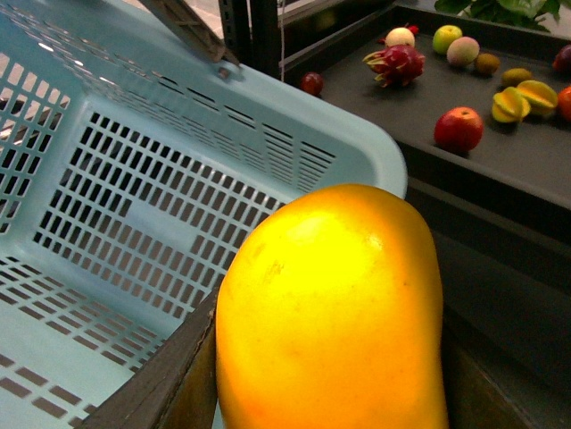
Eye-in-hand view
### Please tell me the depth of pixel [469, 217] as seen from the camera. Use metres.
0.562

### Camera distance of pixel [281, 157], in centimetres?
29.1

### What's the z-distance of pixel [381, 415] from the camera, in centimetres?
6.4

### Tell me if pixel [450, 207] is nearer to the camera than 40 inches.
Yes

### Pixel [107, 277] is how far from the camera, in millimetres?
396

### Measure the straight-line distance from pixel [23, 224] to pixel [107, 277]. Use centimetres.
11.0

